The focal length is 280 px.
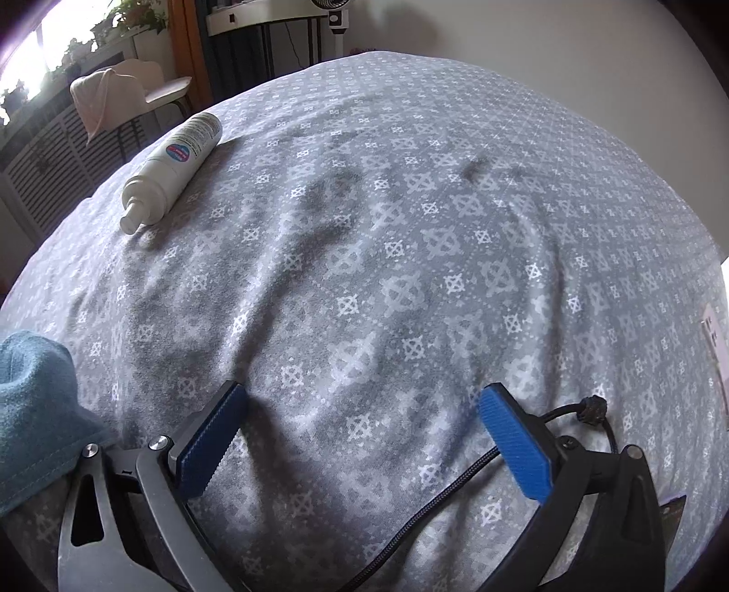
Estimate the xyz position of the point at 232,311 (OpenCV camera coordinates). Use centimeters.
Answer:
(-6.5, 0.5, 13.2)

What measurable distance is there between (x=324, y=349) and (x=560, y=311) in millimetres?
134

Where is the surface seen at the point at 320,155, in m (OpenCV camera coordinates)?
(-0.032, -0.116, 0.198)

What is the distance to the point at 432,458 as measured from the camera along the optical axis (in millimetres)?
100

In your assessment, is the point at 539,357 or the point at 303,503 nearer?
the point at 303,503

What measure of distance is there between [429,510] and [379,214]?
0.158 metres

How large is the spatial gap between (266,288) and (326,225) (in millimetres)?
52

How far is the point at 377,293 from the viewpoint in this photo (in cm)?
13.8

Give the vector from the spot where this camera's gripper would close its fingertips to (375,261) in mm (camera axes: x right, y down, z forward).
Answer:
(8, -56, 16)

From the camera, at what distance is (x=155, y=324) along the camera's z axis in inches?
4.77

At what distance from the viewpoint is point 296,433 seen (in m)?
0.106

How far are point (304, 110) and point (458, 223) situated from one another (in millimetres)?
227

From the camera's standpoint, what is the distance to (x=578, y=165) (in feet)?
0.769

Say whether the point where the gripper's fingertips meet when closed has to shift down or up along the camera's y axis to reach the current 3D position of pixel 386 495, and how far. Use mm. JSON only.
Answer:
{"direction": "down", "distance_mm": 43}

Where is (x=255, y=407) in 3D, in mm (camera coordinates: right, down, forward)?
(-46, 47, 111)

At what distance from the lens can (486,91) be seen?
0.327 m

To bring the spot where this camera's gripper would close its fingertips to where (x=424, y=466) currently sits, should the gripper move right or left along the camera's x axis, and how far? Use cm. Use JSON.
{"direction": "right", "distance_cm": 2.6}

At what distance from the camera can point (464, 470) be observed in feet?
0.316

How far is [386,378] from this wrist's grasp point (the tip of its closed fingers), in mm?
17

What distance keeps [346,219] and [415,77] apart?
14.82 inches

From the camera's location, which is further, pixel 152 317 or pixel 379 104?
pixel 379 104

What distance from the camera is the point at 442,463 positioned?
99 mm

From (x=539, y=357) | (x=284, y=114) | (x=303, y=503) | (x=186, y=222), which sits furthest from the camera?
(x=284, y=114)

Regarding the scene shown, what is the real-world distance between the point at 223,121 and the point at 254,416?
1.108ft

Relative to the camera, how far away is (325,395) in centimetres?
11.4

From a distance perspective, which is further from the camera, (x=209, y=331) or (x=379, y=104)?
(x=379, y=104)

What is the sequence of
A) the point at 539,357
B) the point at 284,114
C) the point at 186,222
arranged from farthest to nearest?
1. the point at 284,114
2. the point at 186,222
3. the point at 539,357
